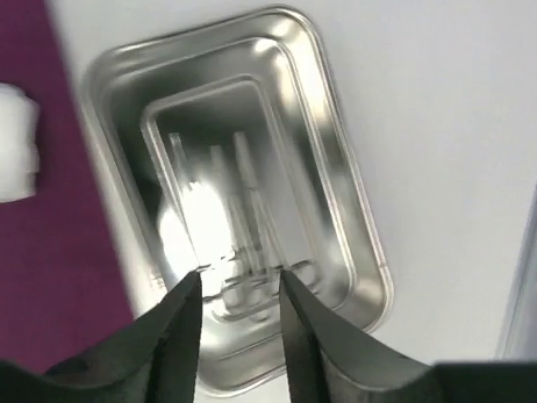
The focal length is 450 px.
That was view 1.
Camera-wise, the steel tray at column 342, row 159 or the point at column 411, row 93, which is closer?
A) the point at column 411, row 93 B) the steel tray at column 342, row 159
B
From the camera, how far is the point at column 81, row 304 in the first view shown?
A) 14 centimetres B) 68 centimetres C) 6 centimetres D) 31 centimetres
D
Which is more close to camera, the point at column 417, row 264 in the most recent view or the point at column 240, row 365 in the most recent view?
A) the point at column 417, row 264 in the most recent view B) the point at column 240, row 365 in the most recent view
B
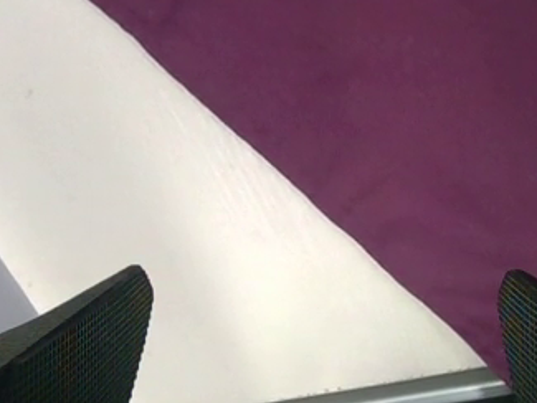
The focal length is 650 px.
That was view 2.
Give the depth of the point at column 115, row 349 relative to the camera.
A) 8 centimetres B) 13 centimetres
B
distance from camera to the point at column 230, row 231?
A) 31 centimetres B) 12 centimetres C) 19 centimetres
A
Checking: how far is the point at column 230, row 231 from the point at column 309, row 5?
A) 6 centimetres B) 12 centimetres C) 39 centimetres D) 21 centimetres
B
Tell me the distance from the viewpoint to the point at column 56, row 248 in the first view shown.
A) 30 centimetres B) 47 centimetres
A
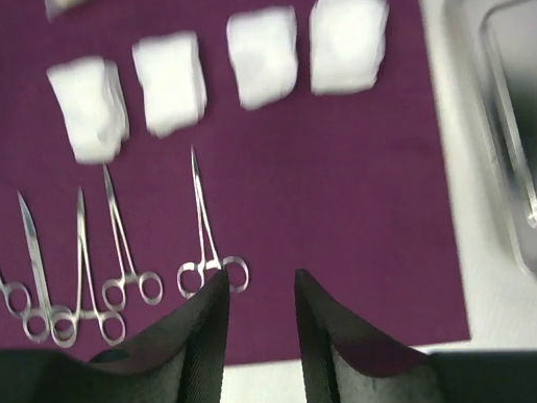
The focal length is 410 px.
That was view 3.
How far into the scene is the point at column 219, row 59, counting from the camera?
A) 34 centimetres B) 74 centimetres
A
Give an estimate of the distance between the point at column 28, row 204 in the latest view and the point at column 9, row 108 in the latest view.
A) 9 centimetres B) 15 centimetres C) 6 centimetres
A
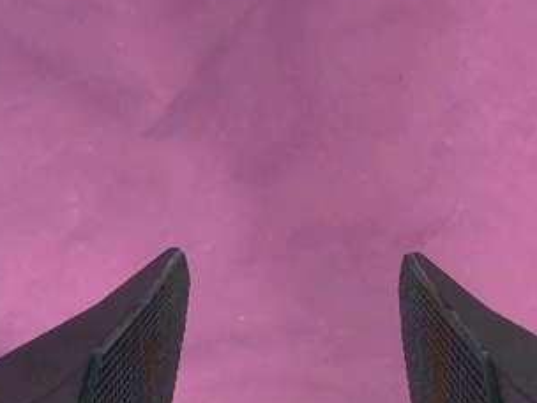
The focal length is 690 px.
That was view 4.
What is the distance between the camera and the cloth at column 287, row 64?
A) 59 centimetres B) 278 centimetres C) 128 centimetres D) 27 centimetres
D
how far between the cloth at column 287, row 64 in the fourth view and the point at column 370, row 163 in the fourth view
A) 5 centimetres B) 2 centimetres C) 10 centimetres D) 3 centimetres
A
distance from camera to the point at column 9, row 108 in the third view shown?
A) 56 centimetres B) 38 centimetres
B
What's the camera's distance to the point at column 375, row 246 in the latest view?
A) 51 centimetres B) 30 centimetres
B
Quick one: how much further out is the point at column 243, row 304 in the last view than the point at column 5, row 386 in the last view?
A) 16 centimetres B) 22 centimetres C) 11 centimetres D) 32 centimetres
B
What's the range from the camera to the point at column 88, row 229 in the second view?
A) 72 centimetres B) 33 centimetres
B
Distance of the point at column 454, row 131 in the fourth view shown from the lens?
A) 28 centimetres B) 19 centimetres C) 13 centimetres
A
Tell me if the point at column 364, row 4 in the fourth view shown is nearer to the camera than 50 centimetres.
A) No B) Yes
B
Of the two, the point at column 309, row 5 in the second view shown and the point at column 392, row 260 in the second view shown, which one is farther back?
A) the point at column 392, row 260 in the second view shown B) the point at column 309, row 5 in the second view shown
A
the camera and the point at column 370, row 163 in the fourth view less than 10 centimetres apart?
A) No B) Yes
A
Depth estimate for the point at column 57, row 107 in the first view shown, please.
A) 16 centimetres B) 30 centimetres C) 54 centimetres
B
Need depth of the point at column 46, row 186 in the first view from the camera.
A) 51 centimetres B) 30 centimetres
B
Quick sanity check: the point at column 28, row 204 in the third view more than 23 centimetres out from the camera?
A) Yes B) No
A
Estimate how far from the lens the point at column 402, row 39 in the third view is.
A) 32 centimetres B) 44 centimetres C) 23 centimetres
A
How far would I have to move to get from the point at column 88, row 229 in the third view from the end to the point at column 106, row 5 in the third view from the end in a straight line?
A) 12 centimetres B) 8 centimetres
A
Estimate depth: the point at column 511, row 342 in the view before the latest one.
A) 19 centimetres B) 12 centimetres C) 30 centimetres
C
